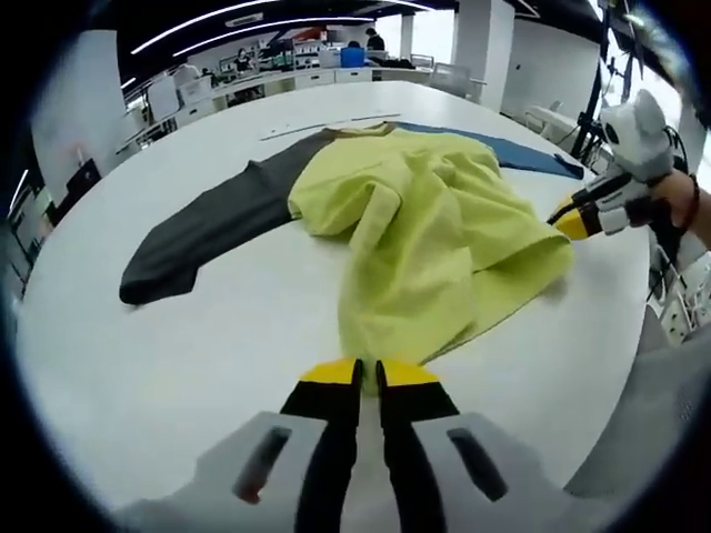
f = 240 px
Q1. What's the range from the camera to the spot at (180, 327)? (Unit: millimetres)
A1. 137 millimetres from the camera.

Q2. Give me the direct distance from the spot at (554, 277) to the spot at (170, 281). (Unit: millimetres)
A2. About 334 millimetres, straight-line.

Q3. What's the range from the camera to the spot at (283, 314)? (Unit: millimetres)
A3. Looks like 148 millimetres.

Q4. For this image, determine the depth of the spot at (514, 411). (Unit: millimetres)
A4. Roughly 101 millimetres from the viewpoint.

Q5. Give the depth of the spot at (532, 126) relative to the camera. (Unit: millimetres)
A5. 1863 millimetres from the camera.

